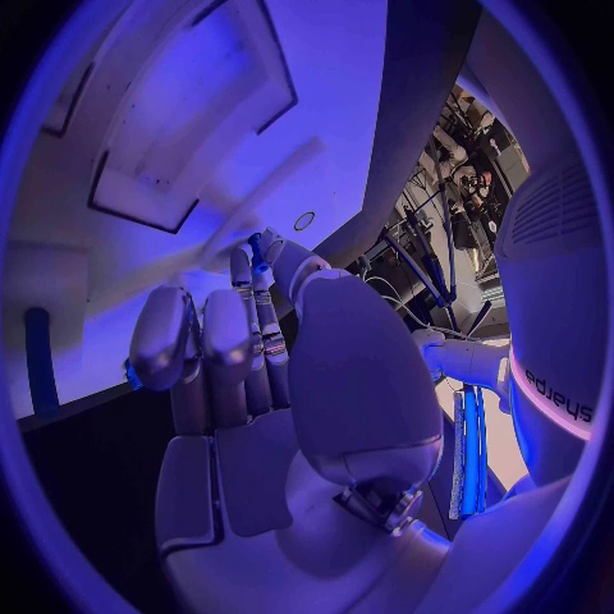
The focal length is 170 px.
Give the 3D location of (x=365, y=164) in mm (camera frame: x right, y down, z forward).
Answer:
(62, -112, 141)

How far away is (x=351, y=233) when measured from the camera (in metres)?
0.311

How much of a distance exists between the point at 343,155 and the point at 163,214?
0.418ft

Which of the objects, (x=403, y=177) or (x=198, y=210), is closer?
(x=198, y=210)

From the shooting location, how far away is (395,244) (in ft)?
1.839

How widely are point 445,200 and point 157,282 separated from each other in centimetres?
79.9

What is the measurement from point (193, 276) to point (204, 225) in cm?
4.5

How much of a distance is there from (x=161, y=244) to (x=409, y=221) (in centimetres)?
77.0

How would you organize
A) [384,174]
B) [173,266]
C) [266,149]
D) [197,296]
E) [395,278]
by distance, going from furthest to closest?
[395,278] > [384,174] > [197,296] > [173,266] > [266,149]

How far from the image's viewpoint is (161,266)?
0.297ft

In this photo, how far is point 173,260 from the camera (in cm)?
9.4

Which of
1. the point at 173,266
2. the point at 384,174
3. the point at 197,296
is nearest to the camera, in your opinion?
the point at 173,266

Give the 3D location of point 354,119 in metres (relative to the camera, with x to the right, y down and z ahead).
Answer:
(0.036, -0.101, 0.087)

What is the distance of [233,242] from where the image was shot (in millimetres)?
118

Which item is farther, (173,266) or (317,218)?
(317,218)

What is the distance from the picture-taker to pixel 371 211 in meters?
0.275

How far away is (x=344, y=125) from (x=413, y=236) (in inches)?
30.24

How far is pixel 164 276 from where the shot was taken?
0.099 meters

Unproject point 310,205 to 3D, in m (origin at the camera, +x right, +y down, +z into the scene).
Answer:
(0.007, -0.074, 0.146)

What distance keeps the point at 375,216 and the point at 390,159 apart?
0.558 ft

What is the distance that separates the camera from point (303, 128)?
0.077 meters

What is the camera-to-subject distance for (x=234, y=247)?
0.124 meters
